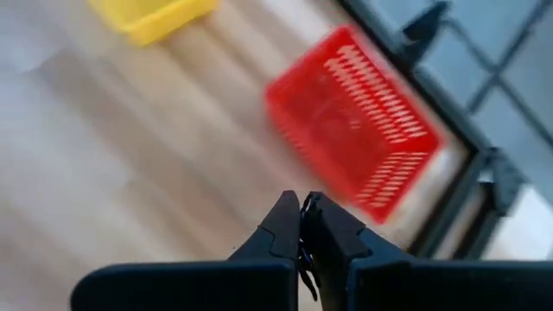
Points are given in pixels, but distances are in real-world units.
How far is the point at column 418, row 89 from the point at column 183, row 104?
266 millimeters
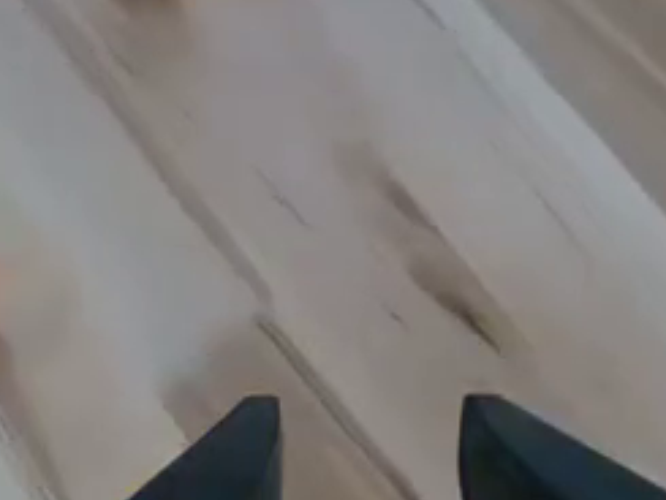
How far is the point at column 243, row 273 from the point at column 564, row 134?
90 millimeters
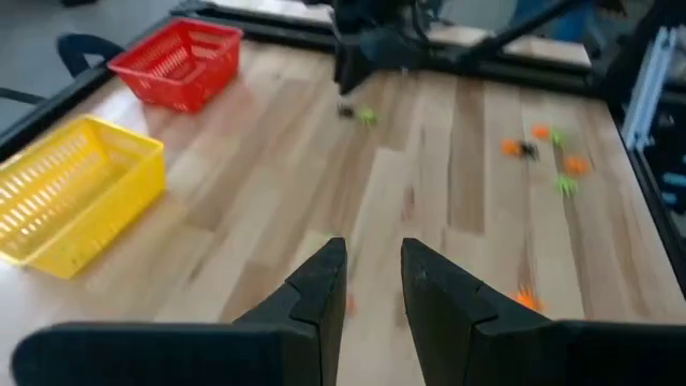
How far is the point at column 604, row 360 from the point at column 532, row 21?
561 millimeters
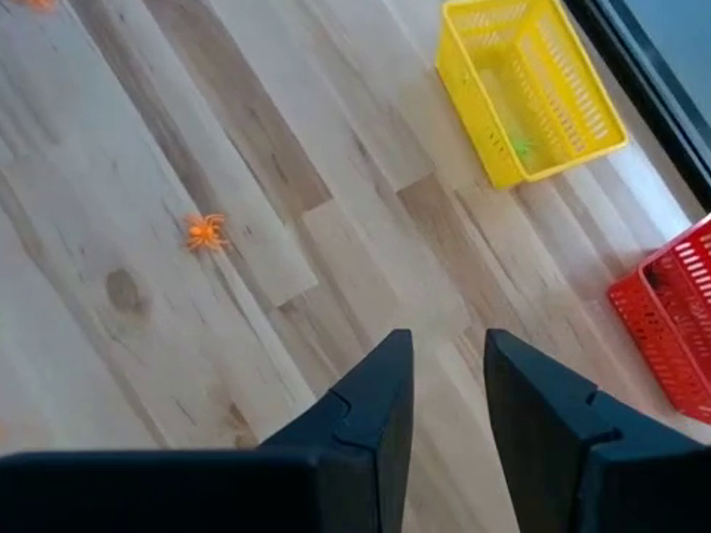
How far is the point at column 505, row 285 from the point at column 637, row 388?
145 millimeters
